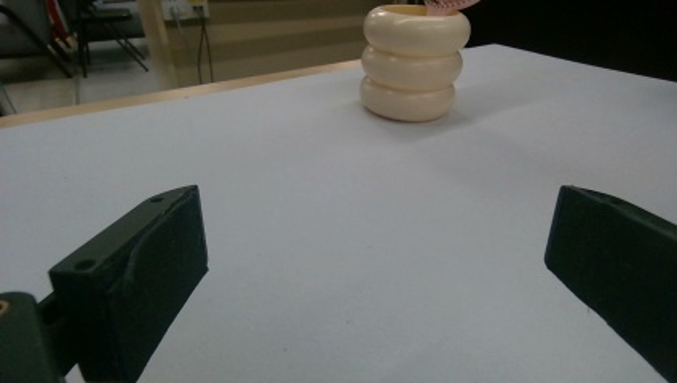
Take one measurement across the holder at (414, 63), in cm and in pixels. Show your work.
Actual size ≈ 10.0 cm
Opposite edges: (361, 58), (461, 67)
Size in the image = sqrt((461 - 361)^2 + (67 - 58)^2) = 100 px
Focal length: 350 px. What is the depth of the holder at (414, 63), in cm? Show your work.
Distance from the camera = focal length * actual size / size in the image = 350 * 10.0 / 100 = 35.0 cm
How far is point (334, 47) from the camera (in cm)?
172.7
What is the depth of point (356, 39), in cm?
177.0
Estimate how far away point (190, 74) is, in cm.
146.1
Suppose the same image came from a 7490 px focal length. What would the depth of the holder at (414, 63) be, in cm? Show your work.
Distance from the camera = focal length * actual size / size in the image = 7490 * 10.0 / 100 = 749.0 cm
